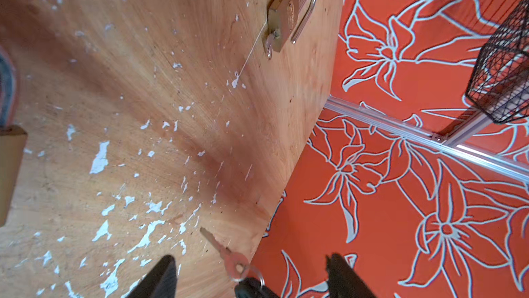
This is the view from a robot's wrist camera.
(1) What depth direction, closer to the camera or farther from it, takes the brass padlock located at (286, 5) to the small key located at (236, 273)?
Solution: closer
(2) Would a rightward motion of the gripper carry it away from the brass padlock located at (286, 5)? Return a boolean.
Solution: false
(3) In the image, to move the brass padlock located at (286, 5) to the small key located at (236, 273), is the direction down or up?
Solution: down
